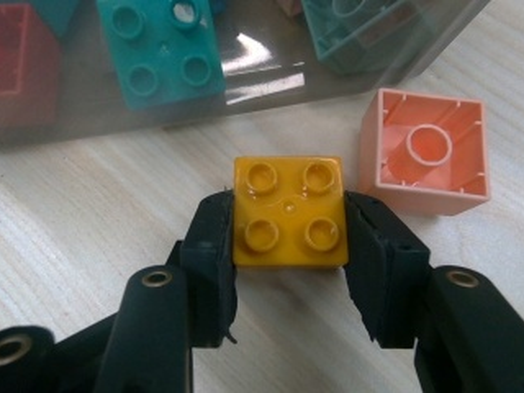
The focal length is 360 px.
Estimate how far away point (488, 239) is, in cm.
11.8
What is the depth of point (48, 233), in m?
0.119
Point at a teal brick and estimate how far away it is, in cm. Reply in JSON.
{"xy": [158, 30], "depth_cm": 10.3}
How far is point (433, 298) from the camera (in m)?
0.065
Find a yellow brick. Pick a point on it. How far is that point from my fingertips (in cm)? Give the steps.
Where the fingertips would meet: pixel (286, 217), depth ≈ 11.2 cm
Yellow brick: pixel (289, 187), depth ≈ 9.1 cm
Ahead = object depth - fingertip depth = 9.1 - 11.2 = -2.1 cm
Right of the fingertips ≈ -0.1 cm
Down from the fingertips ≈ -0.9 cm
Total distance = sqrt(ahead^2 + right^2 + down^2) = sqrt((-2.1)^2 + (-0.1)^2 + (-0.9)^2) = 2.3 cm
